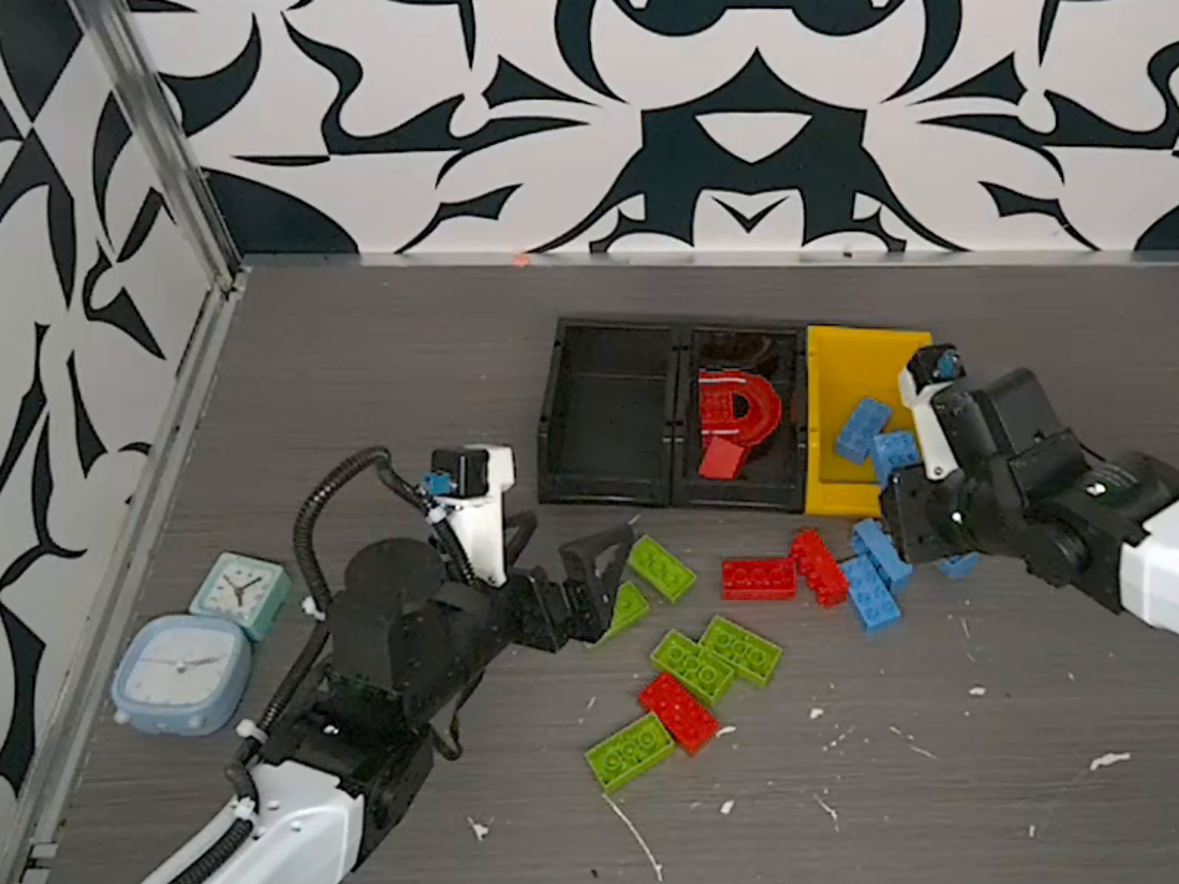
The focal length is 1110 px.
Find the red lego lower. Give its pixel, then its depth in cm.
(692, 726), 89.8 cm
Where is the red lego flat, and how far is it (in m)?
(745, 579), 0.977 m
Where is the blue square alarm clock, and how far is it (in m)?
(173, 675), 0.895 m
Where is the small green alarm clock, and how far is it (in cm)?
(228, 590), 95.3 cm
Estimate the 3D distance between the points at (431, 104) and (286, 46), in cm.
14.5
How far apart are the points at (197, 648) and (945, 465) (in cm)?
62.3
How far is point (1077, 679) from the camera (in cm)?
94.3
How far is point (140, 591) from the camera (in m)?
1.029
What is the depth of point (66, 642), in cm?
99.1
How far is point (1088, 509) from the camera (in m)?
0.605
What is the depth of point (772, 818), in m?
0.864
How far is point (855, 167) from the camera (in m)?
1.195
